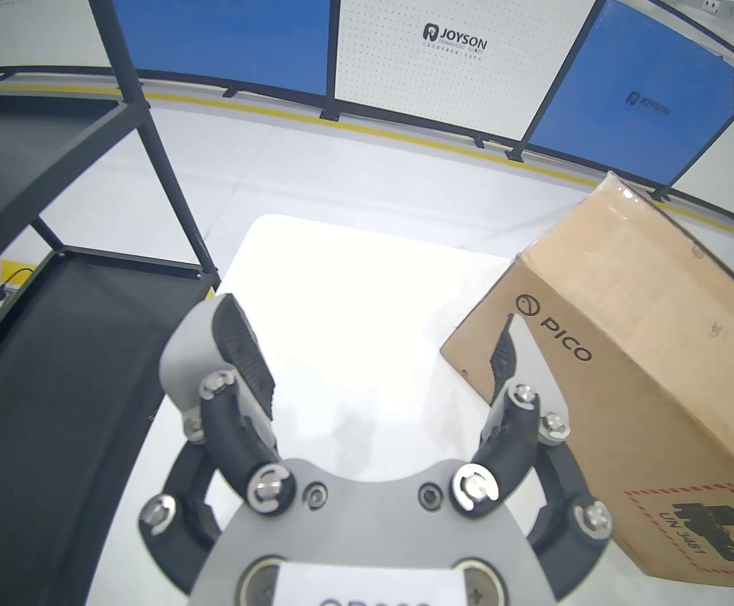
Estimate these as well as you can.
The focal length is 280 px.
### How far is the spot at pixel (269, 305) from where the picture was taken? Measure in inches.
12.8 inches

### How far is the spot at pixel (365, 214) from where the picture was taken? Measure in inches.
56.9 inches

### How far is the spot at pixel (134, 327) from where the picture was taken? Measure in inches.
20.5 inches

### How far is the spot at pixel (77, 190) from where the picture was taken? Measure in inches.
47.3 inches

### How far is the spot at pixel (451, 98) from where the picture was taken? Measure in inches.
72.9 inches

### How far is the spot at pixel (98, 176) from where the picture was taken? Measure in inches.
50.0 inches

